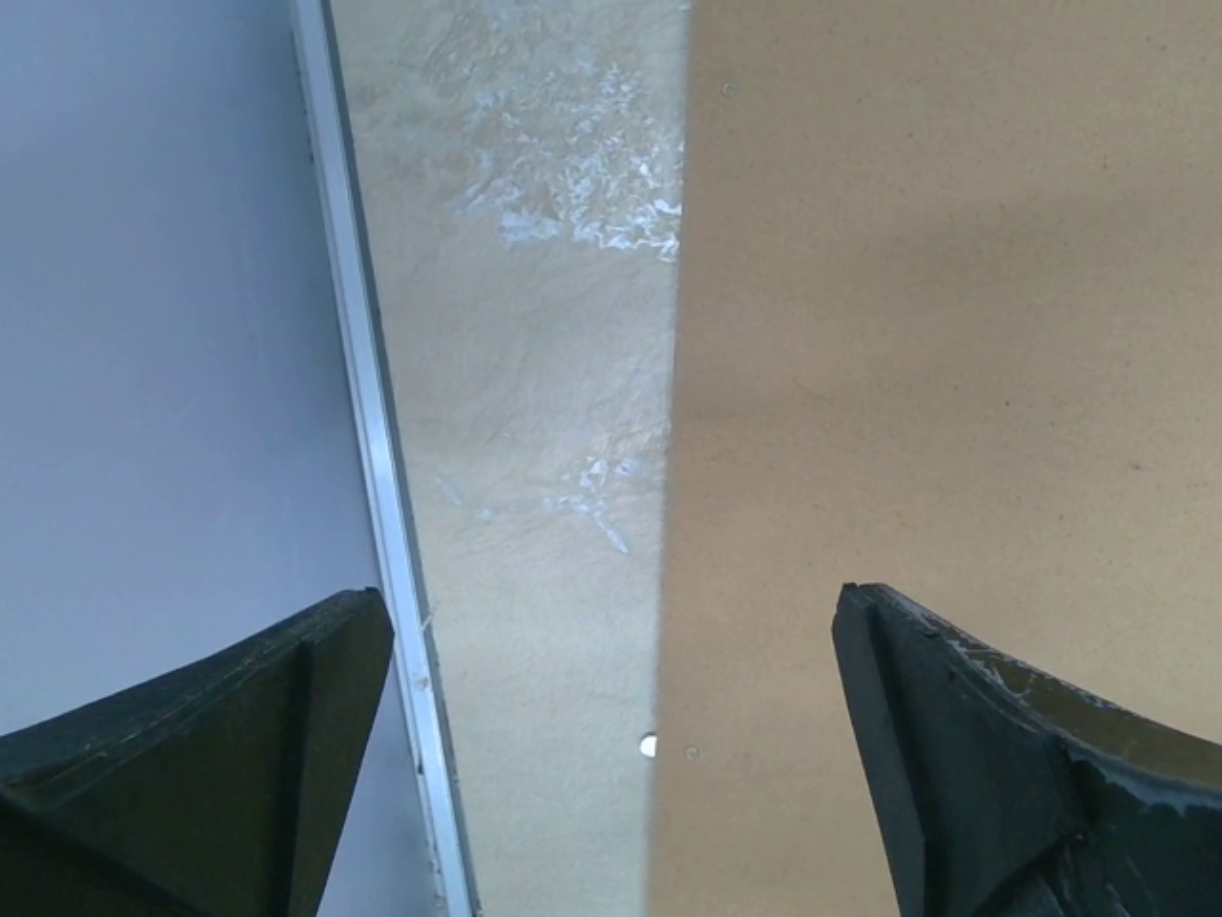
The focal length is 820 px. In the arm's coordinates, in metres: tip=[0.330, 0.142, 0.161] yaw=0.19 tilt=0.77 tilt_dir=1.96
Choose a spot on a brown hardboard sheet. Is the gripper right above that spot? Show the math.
Brown hardboard sheet: at (1058, 344)
Spot straight below the gripper: (709, 508)
Gap right in the picture ≈ 0.112 m
Gap up in the picture ≈ 0.057 m
Picture right, in the arm's axes = (cos(yaw), sin(yaw)) = (cos(0.19), sin(0.19)) = (0.982, 0.189)
Picture up, in the arm's axes = (-sin(yaw), cos(yaw)) = (-0.189, 0.982)
Move = gap right * picture right + gap up * picture up = 0.112 * (0.982, 0.189) + 0.057 * (-0.189, 0.982) = (0.099, 0.077) m
Target = tip + move = (0.330, 0.142) + (0.099, 0.077) = (0.429, 0.219) m
Distance to move = sqrt(0.099^2 + 0.077^2) = 0.125 m
Lined up (within 0.02 m)? 0.125 >= 0.02, so no
